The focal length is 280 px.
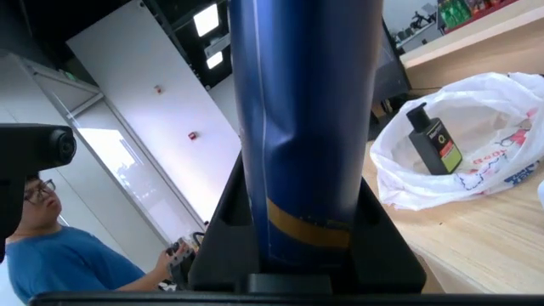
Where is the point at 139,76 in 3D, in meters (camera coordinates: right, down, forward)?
(-1.584, -0.924, 3.352)

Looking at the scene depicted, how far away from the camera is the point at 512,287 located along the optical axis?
0.975ft

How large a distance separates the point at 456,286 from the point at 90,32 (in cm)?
401.9

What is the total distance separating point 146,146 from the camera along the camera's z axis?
3.459m

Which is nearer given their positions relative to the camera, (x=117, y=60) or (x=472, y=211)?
(x=472, y=211)

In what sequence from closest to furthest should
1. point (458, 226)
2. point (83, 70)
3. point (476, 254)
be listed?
point (476, 254)
point (458, 226)
point (83, 70)

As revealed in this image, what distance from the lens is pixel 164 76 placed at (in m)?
3.383

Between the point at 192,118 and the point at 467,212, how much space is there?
3352 mm

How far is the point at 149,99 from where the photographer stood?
3.391 metres

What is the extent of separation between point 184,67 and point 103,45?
952 millimetres

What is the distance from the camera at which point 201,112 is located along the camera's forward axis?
3476 mm

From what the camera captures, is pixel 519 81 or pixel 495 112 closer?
pixel 519 81

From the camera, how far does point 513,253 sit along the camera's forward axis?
32.3 cm

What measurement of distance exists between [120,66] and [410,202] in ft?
12.035

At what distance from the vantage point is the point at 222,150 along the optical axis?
354.7 cm

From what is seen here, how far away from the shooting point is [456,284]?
1.235ft

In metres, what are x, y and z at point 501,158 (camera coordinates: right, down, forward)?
(0.329, 0.007, 0.393)
